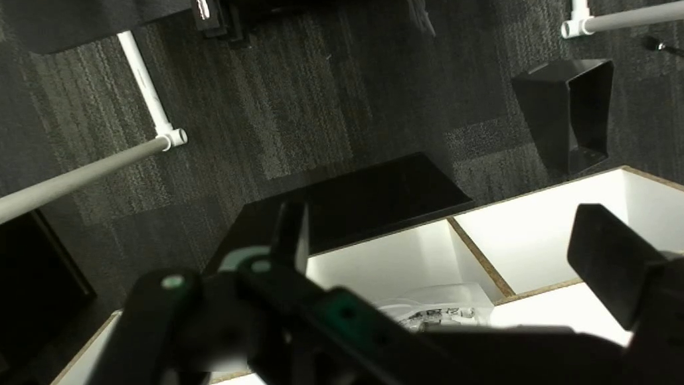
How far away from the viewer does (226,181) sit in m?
1.293

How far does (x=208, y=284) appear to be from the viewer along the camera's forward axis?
11.5cm

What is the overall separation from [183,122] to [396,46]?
572mm

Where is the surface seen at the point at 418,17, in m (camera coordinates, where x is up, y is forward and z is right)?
(0.375, 1.040, 0.164)

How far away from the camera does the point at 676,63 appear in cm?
124.3

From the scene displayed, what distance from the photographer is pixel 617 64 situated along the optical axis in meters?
1.242

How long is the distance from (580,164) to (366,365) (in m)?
1.239

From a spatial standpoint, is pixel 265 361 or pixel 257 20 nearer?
pixel 265 361

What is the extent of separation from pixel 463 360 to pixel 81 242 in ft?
4.751

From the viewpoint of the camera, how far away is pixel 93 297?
53.64 inches

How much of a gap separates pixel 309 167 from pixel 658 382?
1226mm

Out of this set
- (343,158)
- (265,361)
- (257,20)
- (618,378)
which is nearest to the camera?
(618,378)

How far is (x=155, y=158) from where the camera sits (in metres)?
1.276

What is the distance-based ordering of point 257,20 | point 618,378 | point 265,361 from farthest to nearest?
point 257,20 → point 265,361 → point 618,378

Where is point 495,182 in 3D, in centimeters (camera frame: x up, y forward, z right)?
(2.6, 130.9, 41.3)

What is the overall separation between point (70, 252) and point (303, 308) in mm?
1454

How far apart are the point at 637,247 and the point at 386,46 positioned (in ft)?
3.759

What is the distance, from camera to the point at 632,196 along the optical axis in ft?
2.569

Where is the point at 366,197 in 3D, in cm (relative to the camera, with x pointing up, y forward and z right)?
(-1.0, 103.1, 5.3)

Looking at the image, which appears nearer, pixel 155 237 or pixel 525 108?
pixel 525 108

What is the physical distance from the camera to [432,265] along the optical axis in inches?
32.90

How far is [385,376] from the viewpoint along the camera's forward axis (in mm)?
75

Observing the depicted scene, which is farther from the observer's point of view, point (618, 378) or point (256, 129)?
point (256, 129)
